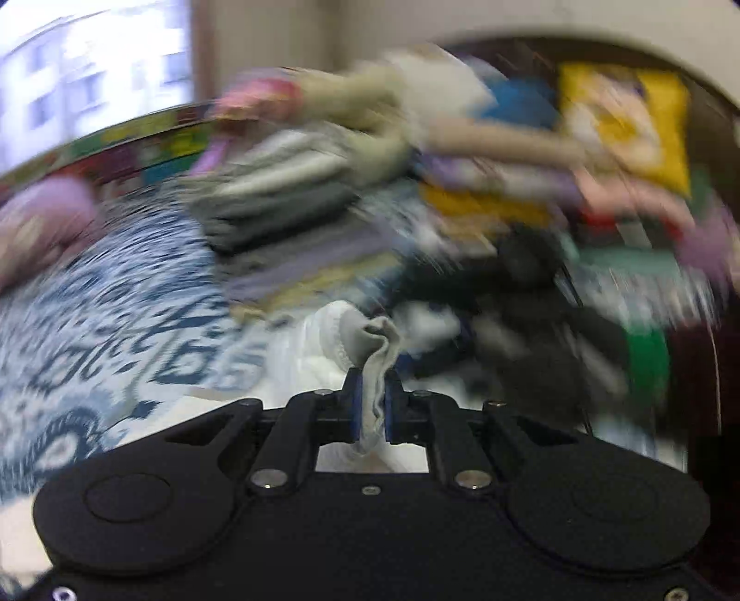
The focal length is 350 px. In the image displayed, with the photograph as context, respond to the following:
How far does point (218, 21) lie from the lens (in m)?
1.140

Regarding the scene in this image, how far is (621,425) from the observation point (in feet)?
0.782

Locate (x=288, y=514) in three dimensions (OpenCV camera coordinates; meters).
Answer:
(-0.015, 0.039, 0.052)

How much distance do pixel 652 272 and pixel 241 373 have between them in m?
0.580

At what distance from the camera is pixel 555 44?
0.790m

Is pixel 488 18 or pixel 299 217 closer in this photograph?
pixel 299 217

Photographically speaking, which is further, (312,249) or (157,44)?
(157,44)

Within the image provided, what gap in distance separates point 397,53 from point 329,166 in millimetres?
786

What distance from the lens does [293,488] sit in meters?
0.058

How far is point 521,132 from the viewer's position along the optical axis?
1.354ft

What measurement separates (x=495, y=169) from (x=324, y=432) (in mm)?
439

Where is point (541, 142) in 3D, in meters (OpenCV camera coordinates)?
(0.239, -0.219, 0.408)

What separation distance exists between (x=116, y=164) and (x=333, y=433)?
5.437 ft

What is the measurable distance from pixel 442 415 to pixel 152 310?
52.4cm

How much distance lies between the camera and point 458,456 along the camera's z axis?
68mm

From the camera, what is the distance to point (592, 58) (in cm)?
71.1

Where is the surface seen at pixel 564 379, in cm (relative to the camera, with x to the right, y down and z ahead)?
(13.3, 5.6, 20.8)

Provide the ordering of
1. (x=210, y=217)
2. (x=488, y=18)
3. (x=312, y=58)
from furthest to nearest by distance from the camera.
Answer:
(x=312, y=58), (x=488, y=18), (x=210, y=217)

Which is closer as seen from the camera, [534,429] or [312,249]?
[534,429]

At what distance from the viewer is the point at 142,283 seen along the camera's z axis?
0.563 metres

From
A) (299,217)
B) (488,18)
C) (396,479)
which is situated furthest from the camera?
(488,18)

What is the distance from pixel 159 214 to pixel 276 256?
2.987 feet

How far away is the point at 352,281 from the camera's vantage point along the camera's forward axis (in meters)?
0.503
